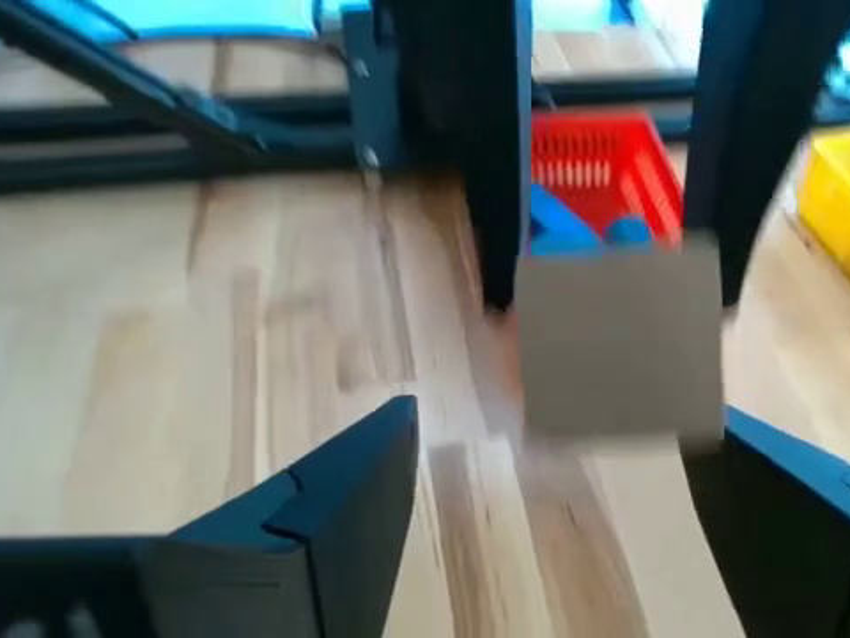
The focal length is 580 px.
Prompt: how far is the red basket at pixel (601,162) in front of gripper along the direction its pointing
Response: Around 33.8 centimetres.

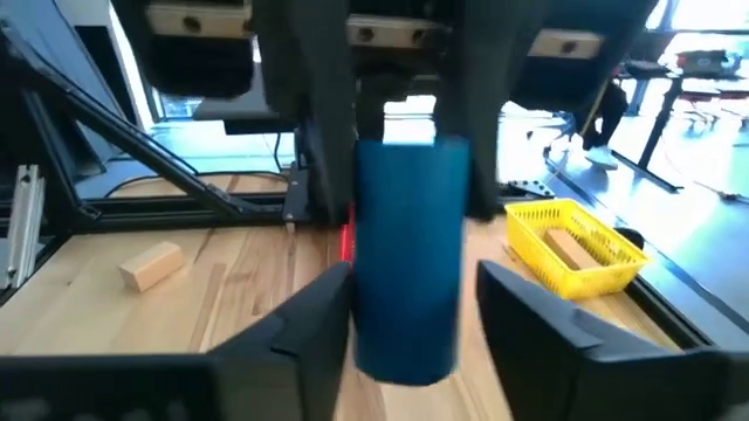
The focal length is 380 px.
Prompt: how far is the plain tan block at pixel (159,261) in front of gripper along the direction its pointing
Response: Around 30.5 centimetres.

